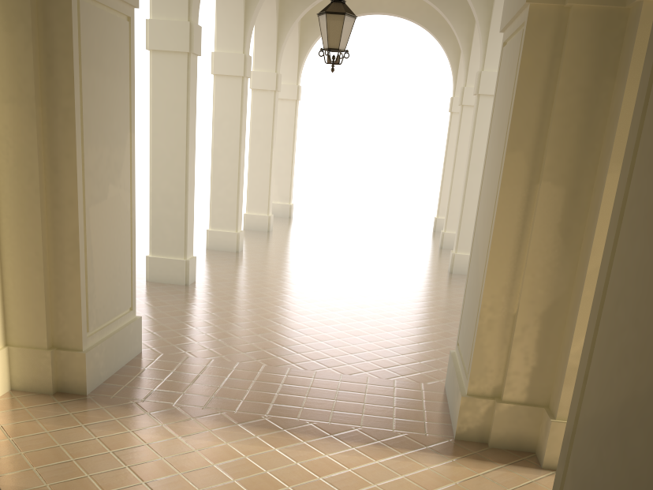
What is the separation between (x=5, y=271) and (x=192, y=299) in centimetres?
450

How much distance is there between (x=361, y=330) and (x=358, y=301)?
1818 millimetres

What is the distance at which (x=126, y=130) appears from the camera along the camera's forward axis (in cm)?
728

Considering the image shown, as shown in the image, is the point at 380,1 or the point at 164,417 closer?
the point at 164,417

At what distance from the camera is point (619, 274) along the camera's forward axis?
2.56m

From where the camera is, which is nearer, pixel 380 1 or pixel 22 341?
pixel 22 341

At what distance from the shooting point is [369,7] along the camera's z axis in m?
22.0

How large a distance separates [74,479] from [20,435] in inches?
36.9

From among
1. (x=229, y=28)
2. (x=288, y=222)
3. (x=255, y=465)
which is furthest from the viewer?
(x=288, y=222)

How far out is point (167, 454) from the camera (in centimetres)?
531

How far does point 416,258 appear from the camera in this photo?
16.7 meters

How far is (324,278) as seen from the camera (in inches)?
523

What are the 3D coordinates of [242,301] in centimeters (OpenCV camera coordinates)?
(-132, 87, 1085)

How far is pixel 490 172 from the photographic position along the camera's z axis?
258 inches

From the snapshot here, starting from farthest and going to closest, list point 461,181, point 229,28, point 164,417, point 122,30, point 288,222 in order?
point 288,222 > point 461,181 > point 229,28 > point 122,30 > point 164,417

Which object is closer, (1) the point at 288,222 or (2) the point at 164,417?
(2) the point at 164,417

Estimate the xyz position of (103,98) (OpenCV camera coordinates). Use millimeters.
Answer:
(-2057, -1325, 6696)

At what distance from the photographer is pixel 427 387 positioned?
747 centimetres

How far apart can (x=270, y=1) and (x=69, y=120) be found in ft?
41.9

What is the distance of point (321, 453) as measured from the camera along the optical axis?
5587mm

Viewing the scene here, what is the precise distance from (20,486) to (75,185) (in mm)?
2708

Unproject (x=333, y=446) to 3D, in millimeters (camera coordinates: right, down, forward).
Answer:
(68, 1715, 5733)

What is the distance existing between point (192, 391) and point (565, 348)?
3.54 metres
